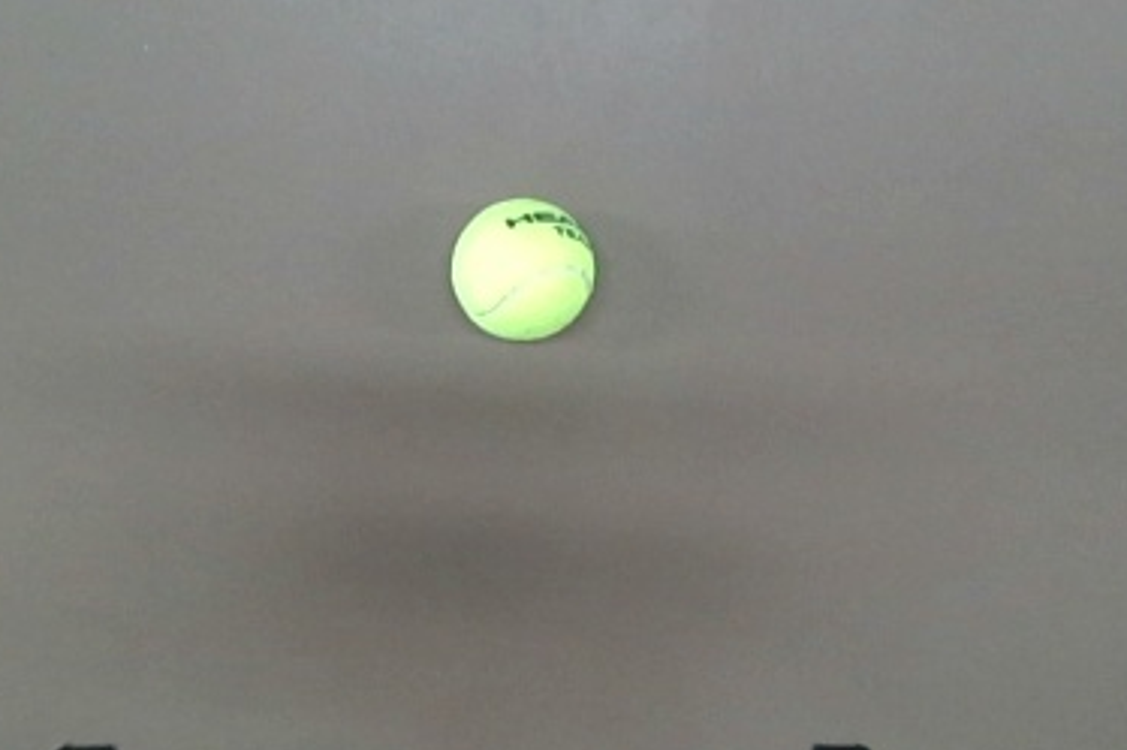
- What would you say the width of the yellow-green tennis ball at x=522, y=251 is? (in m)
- About 0.064 meters
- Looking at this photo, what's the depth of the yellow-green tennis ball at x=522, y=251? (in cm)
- About 51.8 centimeters
